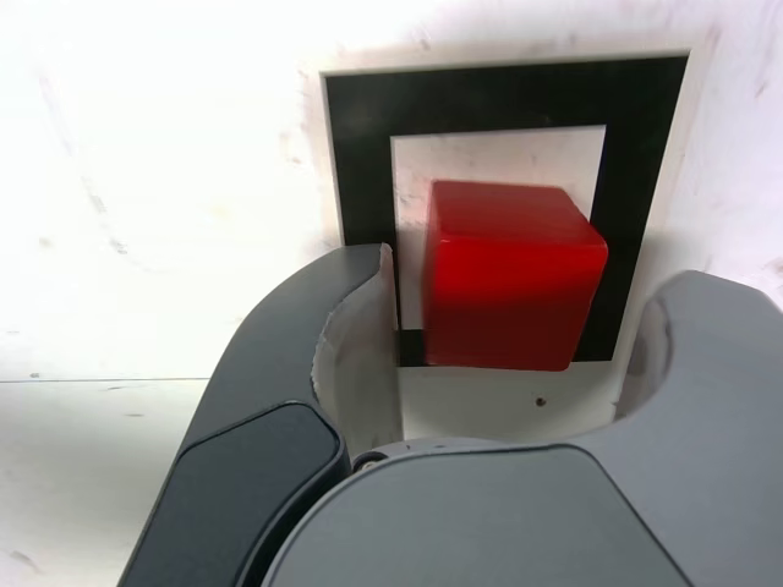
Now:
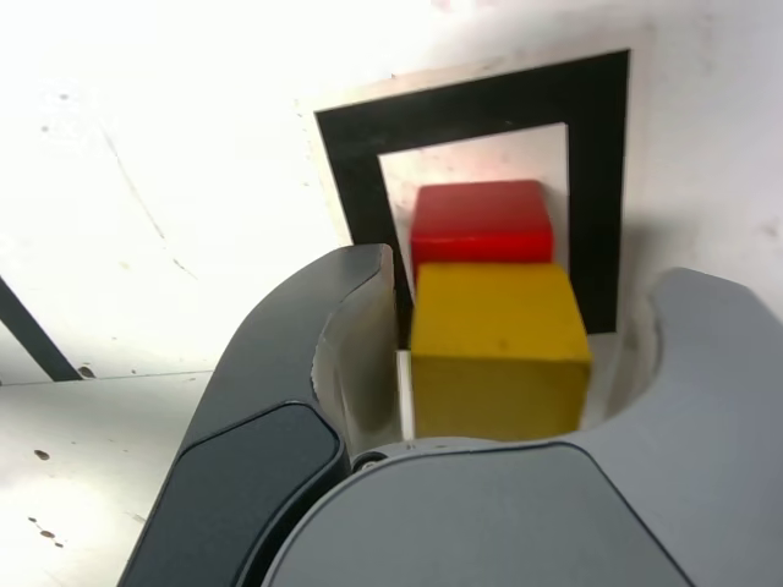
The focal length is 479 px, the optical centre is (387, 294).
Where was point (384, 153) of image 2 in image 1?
[399, 136]
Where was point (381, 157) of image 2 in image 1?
[394, 140]
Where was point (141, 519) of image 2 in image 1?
[21, 554]
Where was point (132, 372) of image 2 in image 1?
[33, 376]
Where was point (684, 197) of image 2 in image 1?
[707, 222]
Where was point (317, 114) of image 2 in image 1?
[326, 78]
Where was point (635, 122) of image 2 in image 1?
[677, 136]
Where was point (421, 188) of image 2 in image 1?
[435, 183]
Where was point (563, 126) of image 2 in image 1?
[602, 129]
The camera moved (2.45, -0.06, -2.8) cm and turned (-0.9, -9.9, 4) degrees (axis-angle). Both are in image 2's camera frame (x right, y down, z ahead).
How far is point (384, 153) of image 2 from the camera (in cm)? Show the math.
Match in image 1: (399, 136)
Lens distortion: small
Corrected for the turn = (399, 136) rotated by (0.9, 9.9, -4) degrees = (472, 121)
Disparity in x = 472 - 384 = 88 px
Pixels from centre = 472 - 387 = 85 px
Depth = (focal length * move right - pixels from centre * move ahead) / disparity = (479 * 2.45 - 85 * (-2.8)) / 88 = (1173.55 - (-238)) / 88 = 1411.55 / 88 = 16.0 cm
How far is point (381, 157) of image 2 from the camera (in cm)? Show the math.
Match in image 1: (394, 140)
Lens distortion: small
Corrected for the turn = (394, 140) rotated by (0.9, 9.9, -4) degrees = (467, 126)
Disparity in x = 467 - 381 = 86 px
Pixels from centre = 467 - 387 = 80 px
Depth = (focal length * move right - pixels from centre * move ahead) / disparity = (479 * 2.45 - 80 * (-2.8)) / 86 = (1173.55 - (-224)) / 86 = 1397.55 / 86 = 16.3 cm
